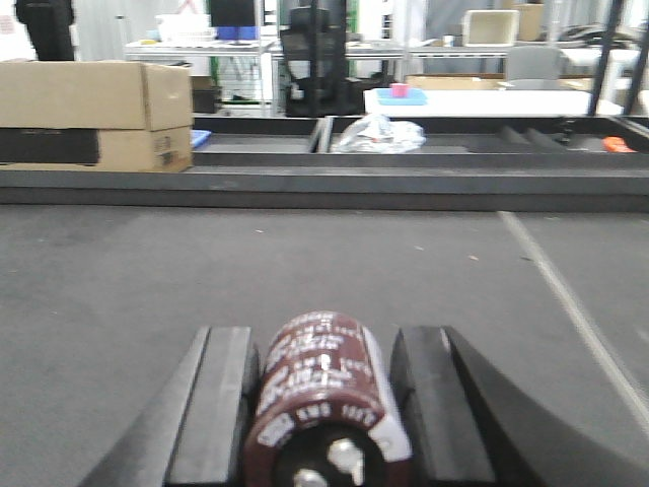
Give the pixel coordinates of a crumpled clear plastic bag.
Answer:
(377, 133)

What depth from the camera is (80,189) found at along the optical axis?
102.4 cm

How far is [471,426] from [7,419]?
59.9cm

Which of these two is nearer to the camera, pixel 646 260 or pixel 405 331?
pixel 405 331

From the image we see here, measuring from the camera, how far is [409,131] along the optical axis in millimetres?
1567

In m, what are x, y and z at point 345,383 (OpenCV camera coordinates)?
(0.004, 0.027, 0.085)

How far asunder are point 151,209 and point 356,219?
16.49 inches

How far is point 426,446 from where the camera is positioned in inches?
3.02

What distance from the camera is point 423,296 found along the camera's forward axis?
73.0 cm

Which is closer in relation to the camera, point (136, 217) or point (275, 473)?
point (275, 473)

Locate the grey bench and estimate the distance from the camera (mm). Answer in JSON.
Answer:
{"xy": [153, 275], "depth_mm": 793}

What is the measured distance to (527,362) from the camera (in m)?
0.601

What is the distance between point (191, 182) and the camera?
3.277ft

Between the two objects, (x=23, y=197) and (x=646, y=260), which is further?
(x=23, y=197)

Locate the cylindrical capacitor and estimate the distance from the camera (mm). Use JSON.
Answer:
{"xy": [325, 397], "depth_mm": 82}

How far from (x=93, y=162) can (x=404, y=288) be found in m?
0.680

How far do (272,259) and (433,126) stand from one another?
113.8cm

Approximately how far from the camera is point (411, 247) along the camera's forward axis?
865mm

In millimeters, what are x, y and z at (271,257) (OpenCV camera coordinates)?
(-88, 52, 842)

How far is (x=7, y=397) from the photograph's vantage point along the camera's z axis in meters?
0.561
